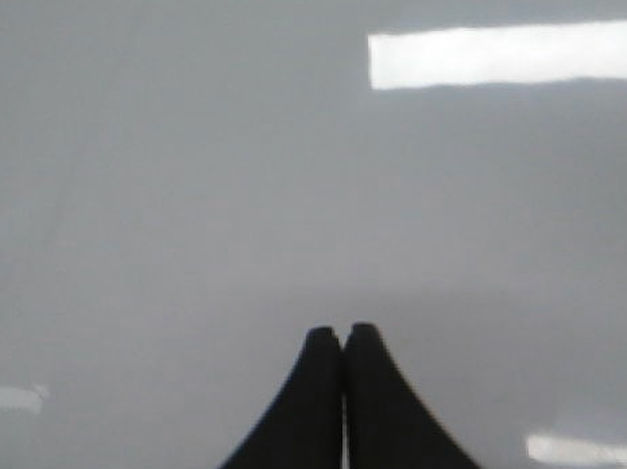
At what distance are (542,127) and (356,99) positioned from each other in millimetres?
62

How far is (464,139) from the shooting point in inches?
8.36

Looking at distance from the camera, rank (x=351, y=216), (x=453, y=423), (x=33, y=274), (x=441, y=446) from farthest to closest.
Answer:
(x=33, y=274), (x=351, y=216), (x=453, y=423), (x=441, y=446)

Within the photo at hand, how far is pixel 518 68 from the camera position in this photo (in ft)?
0.700

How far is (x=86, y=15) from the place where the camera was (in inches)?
10.31

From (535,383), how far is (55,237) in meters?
0.168

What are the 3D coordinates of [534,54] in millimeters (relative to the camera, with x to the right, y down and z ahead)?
(73, -59, 213)

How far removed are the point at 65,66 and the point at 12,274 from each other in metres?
0.081

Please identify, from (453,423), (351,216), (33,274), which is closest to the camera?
(453,423)

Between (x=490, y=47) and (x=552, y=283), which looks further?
(x=490, y=47)

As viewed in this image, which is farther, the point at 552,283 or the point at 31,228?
the point at 31,228

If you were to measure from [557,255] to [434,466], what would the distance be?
13.9 cm

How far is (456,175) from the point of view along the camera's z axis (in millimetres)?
210

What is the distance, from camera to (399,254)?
209 millimetres

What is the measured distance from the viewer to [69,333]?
0.230 meters

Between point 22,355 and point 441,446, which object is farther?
point 22,355

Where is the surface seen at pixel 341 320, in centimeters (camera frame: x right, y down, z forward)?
(0.9, 2.7, 20.8)

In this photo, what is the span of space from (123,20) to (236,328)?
130 mm

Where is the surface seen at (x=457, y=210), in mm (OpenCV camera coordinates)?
(46, -7, 207)

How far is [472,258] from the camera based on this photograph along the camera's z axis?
0.203 m

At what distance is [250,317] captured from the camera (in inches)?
8.50

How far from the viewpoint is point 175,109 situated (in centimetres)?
24.2

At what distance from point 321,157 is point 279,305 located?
5.2 centimetres
